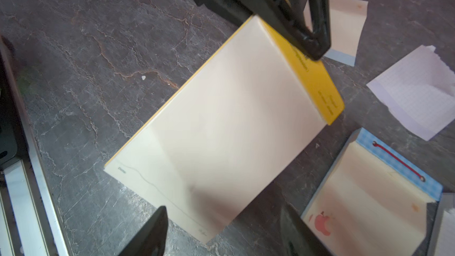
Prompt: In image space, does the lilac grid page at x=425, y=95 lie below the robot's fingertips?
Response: no

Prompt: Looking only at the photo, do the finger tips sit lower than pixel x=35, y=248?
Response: no

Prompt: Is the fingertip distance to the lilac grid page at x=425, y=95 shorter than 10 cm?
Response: no

